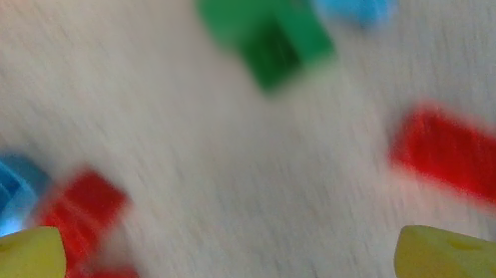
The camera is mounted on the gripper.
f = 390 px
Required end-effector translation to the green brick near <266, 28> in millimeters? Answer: 19 mm to the right, 20 mm up, 117 mm forward
